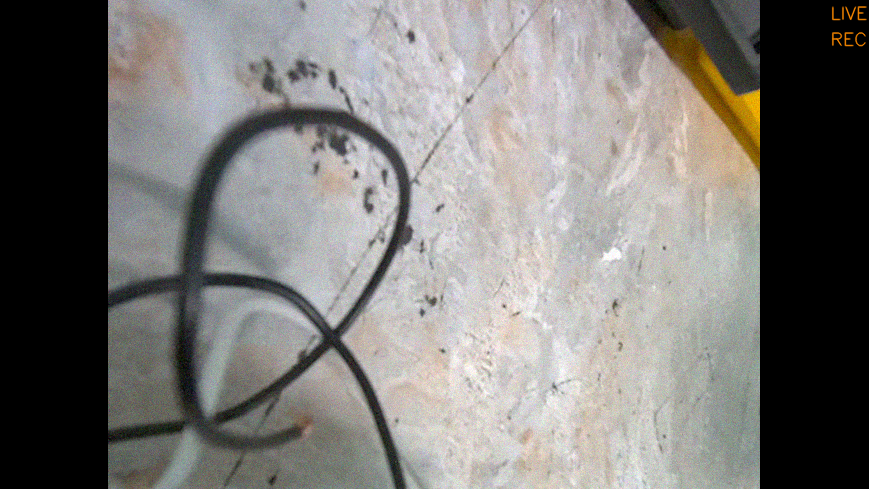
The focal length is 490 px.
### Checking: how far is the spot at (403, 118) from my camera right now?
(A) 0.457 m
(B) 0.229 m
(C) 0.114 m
C

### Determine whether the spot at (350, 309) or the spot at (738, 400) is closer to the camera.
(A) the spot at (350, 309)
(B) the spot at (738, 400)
A

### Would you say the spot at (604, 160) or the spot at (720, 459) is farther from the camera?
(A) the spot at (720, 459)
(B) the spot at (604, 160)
A

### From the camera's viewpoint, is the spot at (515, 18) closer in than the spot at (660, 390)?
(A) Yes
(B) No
A

